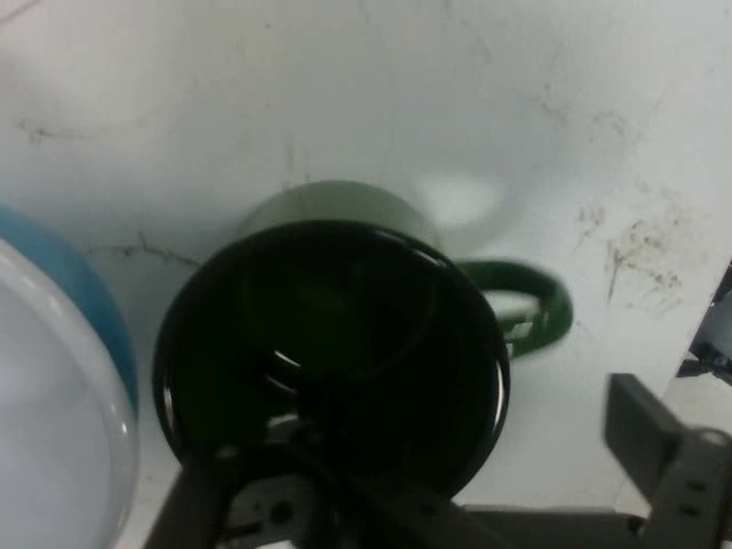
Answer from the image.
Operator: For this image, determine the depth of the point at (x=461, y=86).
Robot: 227 mm.
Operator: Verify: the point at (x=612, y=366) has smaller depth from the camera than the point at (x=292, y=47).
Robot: No.
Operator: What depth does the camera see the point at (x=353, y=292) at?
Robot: 231 mm.
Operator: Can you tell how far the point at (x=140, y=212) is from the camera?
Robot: 241 mm.
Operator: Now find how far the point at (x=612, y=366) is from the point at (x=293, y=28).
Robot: 170 mm.
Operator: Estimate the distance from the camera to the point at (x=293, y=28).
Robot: 219 mm.
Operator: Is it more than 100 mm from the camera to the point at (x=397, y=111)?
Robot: Yes.
